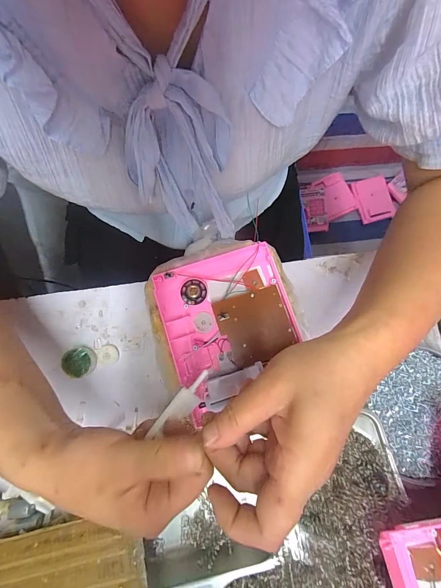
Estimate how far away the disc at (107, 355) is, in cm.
33.7
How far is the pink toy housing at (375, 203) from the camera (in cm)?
108.5
